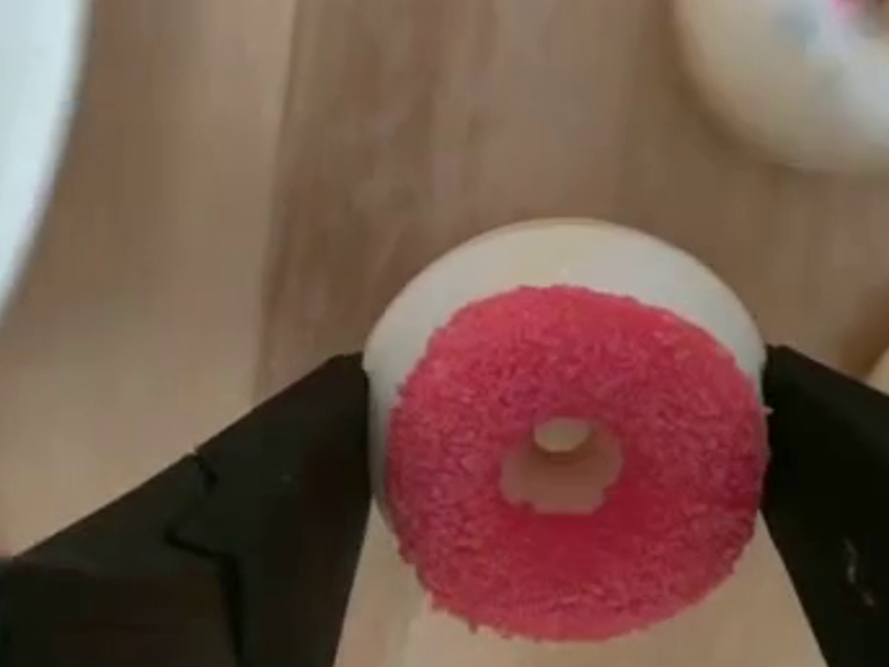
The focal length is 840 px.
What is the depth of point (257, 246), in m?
0.117
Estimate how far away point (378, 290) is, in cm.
12.0
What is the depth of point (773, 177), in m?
0.118
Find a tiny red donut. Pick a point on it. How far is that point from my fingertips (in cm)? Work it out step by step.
Where the fingertips would meet: pixel (551, 369), depth ≈ 11.0 cm
Tiny red donut: pixel (556, 352), depth ≈ 8.4 cm
Forward = object depth − fingertip depth = 8.4 − 11.0 = -2.6 cm
Right of the fingertips ≈ -0.2 cm
Down from the fingertips ≈ -0.6 cm
Distance = √(forward² + right² + down²) = √((-2.6)² + (-0.2)² + (-0.6)²) = 2.7 cm
